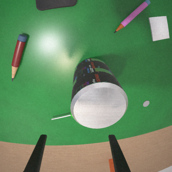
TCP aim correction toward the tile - Right by 6.6 inches, then up by 4.8 inches
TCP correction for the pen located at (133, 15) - Right by 3.9 inches, then up by 5.3 inches
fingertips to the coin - 9.4 inches
